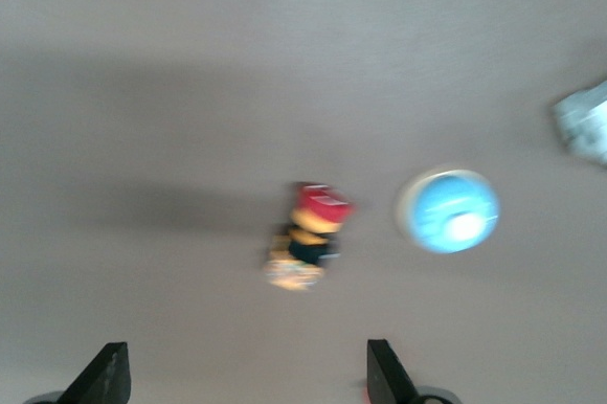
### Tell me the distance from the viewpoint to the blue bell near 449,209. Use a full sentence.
From the lens, the blue bell near 449,209 is about 282 millimeters away.

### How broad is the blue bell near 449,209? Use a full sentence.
Edge to edge, the blue bell near 449,209 spans 82 millimeters.

